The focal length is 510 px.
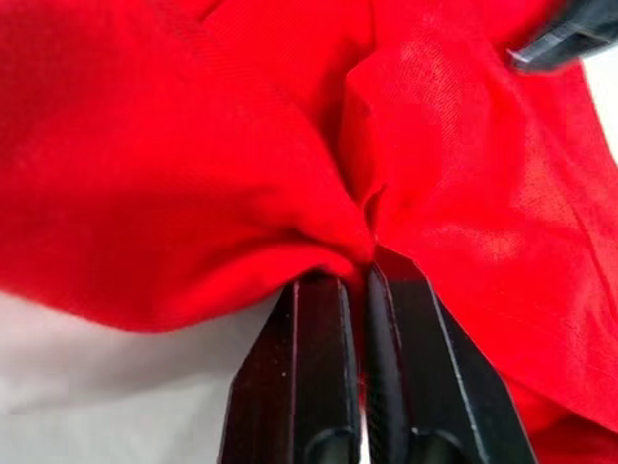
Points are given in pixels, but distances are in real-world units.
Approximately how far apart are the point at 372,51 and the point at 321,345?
0.242 feet

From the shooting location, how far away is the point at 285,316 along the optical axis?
69 millimetres

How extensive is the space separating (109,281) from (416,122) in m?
0.065

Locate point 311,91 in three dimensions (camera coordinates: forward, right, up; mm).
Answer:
(104, 1, 29)

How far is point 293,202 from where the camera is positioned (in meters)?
0.078

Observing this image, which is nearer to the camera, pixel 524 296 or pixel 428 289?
pixel 428 289

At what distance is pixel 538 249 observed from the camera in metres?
0.126

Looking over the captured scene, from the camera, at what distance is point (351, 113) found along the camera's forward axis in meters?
0.099

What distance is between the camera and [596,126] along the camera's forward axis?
186mm

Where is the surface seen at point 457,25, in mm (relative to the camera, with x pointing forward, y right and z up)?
(124, 37, 52)

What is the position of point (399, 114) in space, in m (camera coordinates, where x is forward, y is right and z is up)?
(0.100, 0.018, 0.023)

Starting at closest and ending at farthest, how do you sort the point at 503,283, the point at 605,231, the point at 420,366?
the point at 420,366 < the point at 503,283 < the point at 605,231

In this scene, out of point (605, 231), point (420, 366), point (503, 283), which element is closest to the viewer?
point (420, 366)

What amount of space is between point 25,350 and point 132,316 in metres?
0.016

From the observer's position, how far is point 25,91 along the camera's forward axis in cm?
6.1

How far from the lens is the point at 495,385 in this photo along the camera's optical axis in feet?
0.212

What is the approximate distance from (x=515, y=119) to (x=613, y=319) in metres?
0.066

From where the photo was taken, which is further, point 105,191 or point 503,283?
point 503,283

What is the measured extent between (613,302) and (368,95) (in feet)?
0.343

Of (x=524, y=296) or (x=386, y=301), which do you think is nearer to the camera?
(x=386, y=301)

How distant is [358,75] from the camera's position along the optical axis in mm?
100

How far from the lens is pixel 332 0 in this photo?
4.30 inches
